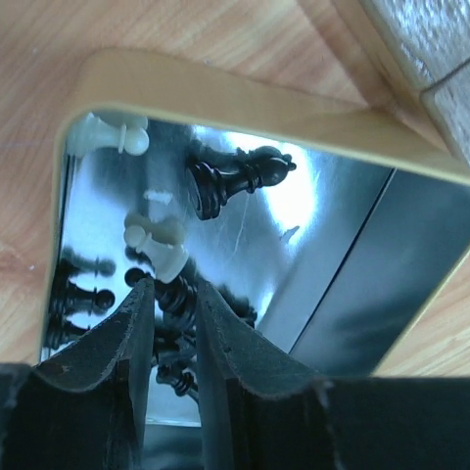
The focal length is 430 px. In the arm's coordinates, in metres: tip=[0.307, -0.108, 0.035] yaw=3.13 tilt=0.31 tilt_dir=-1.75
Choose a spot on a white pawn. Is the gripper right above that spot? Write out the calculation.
White pawn: pixel (166, 255)
Where the gripper would land: (173, 266)
Gap right in the picture: about -0.003 m
Gap up in the picture: about 0.005 m
Picture right, in the arm's axes = (cos(yaw), sin(yaw)) = (cos(3.13), sin(3.13)) = (-1.000, 0.012)
Picture up, in the arm's axes = (-sin(yaw), cos(yaw)) = (-0.012, -1.000)
Move = gap right * picture right + gap up * picture up = -0.003 * (-1.000, 0.012) + 0.005 * (-0.012, -1.000) = (0.003, -0.005) m
Target = tip + move = (0.307, -0.108) + (0.003, -0.005) = (0.310, -0.113) m
Distance to move = sqrt(0.003^2 + (-0.005)^2) = 0.006 m
Lined up (within 0.02 m)? 0.006 < 0.02, so yes
